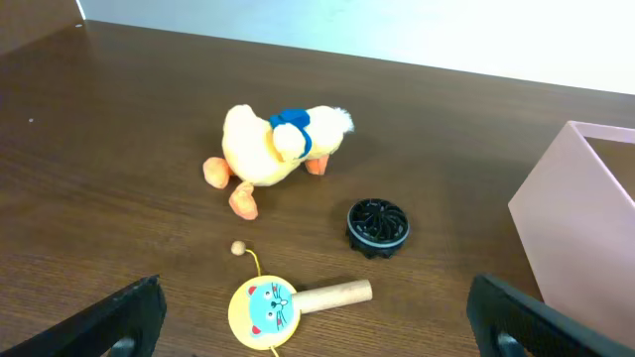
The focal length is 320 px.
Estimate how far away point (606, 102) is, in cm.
52.1
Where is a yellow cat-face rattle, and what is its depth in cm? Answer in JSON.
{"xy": [268, 305], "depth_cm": 22.1}
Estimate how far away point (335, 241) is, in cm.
28.0
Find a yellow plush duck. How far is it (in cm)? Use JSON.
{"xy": [270, 145], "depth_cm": 28.0}
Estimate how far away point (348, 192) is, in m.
0.33
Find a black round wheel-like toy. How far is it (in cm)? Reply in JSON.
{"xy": [378, 229], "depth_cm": 26.6}
